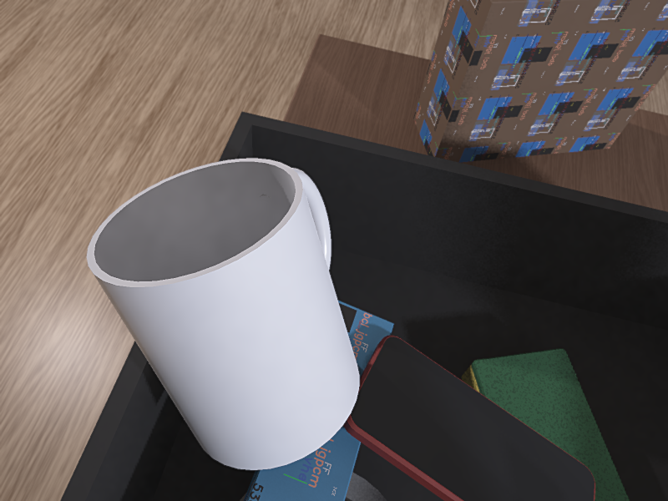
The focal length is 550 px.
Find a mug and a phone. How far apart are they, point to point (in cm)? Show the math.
Mug: pixel (237, 316), depth: about 19.9 cm
Phone: pixel (456, 434), depth: about 29.0 cm
Difference in the image plane: about 12.4 cm
Depth difference = 29.0 - 19.9 = 9.1 cm
Straight-line distance = sqrt(difference in the image plane^2 + depth difference^2) = sqrt(12.4^2 + 9.1^2) = 15.4 cm
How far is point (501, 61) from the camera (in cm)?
42.4
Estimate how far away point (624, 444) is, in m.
0.385
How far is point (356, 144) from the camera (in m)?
0.354
